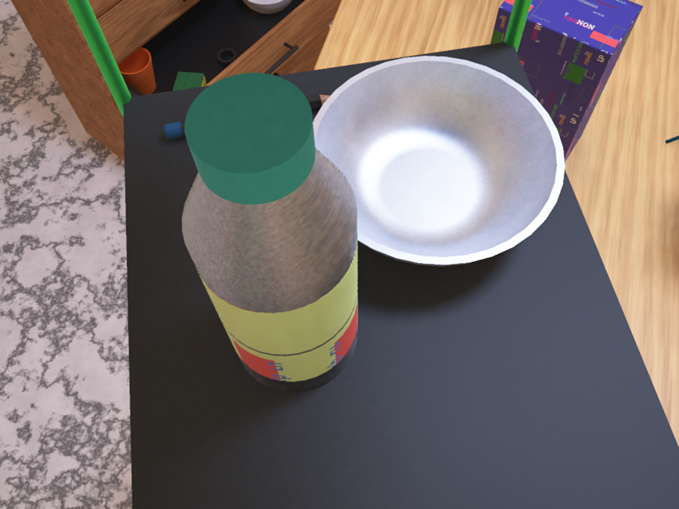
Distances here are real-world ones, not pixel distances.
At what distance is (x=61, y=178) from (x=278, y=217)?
5.839 feet

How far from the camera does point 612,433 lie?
25.1cm

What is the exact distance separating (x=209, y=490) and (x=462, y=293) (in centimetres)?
12.9

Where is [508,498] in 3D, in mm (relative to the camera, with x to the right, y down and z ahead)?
(62, 90, 241)

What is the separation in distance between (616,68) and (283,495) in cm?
66.6

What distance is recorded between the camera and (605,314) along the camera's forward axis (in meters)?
0.274

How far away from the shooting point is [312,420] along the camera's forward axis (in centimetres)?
25.6

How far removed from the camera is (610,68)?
58.1 centimetres

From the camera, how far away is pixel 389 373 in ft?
0.868

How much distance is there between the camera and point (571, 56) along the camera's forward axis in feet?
1.777

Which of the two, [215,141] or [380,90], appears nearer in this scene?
[215,141]

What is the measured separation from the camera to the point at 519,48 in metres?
0.567

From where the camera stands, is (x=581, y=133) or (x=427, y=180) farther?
(x=581, y=133)

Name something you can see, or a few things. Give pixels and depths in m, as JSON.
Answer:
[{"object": "bottle", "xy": [272, 232], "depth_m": 0.167}]

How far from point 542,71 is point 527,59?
0.055 feet

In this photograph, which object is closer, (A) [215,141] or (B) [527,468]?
(A) [215,141]

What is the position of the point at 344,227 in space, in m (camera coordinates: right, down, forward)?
(0.001, -0.008, 0.182)

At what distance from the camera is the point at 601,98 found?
718 millimetres
